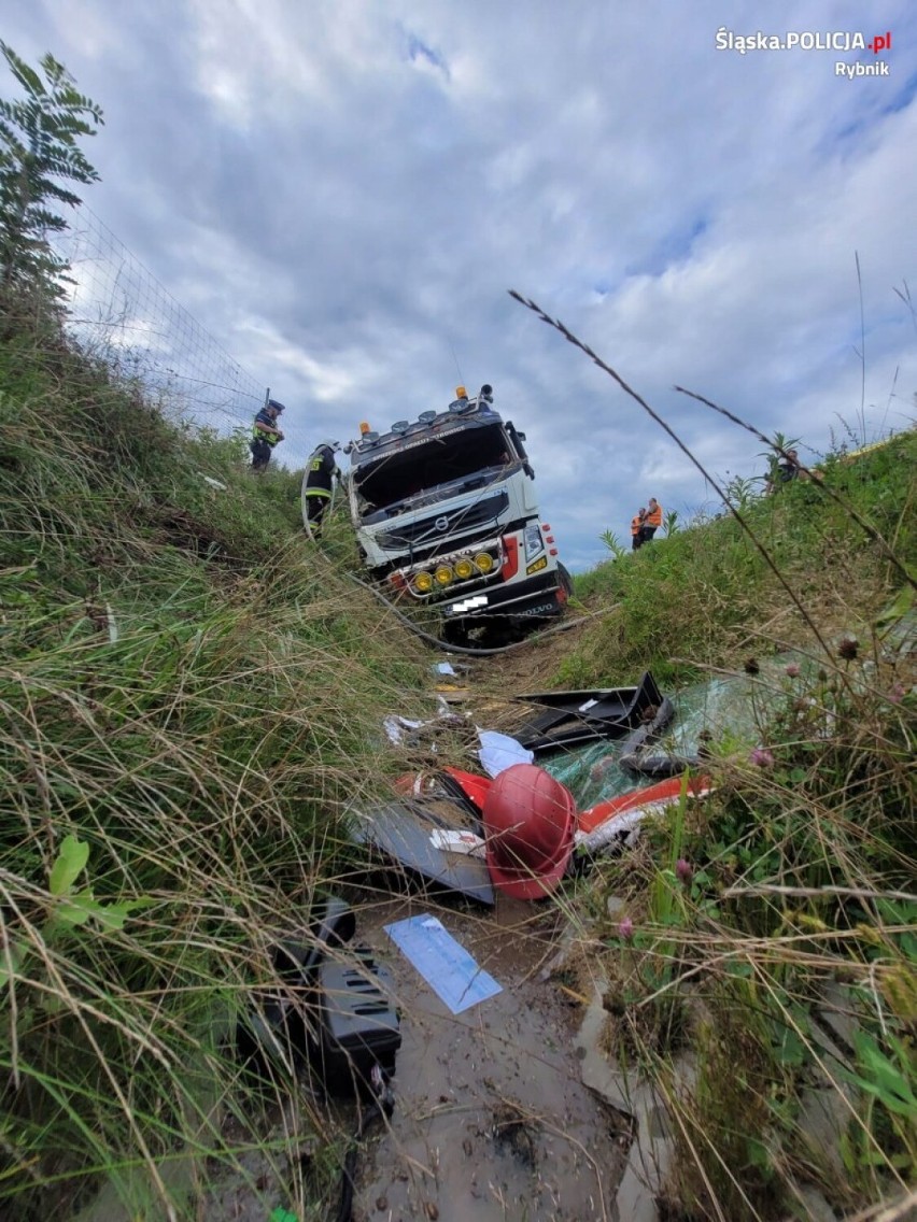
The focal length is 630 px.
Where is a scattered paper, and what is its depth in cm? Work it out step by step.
Location: (442, 962)
Endpoints: (395, 922), (485, 999)
Span in the image = sqrt((485 - 395)^2 + (999 - 922)^2) = 118 px
Physical span: about 23.1 cm
Depth = focal length * physical span / span in the image = 630 * 23.1 / 118 = 123.3 cm
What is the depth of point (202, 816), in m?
1.03
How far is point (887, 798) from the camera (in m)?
1.01
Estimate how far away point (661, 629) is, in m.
2.09
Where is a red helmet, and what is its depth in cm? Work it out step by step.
Location: (528, 832)
Endpoints: (527, 898), (528, 764)
Span in the image = sqrt((528 - 527)^2 + (898 - 764)^2) = 134 px
Physical span: about 30.0 cm
Depth = focal length * physical span / span in the image = 630 * 30.0 / 134 = 141.0 cm
